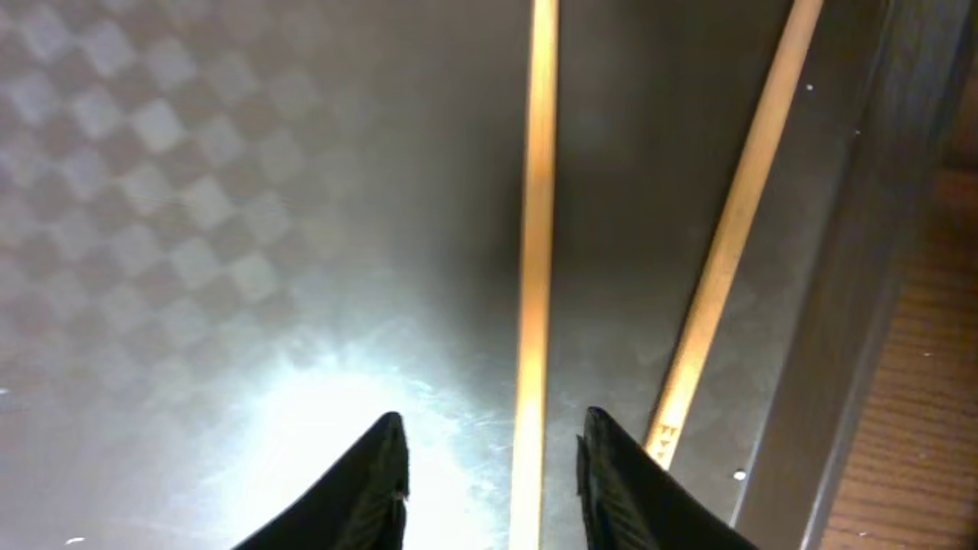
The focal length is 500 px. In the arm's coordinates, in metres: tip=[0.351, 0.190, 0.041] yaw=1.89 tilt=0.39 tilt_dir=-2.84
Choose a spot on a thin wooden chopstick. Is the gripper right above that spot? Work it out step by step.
Thin wooden chopstick: pixel (799, 28)
Spot straight below the gripper: (483, 386)
Error right in the image: about 0.084 m
Error up in the image: about 0.100 m
Image right, in the arm's axes = (cos(yaw), sin(yaw)) = (cos(1.89), sin(1.89)) = (-0.314, 0.949)
Image up, in the arm's axes = (-sin(yaw), cos(yaw)) = (-0.949, -0.314)
Move = error right * image right + error up * image up = 0.084 * (-0.314, 0.949) + 0.100 * (-0.949, -0.314) = (-0.121, 0.048) m
New position = tip + move = (0.351, 0.190) + (-0.121, 0.048) = (0.230, 0.238) m
Length of the move = sqrt((-0.121)^2 + 0.048^2) = 0.130 m
Lined up (within 0.02 m)? 0.130 >= 0.02, so no
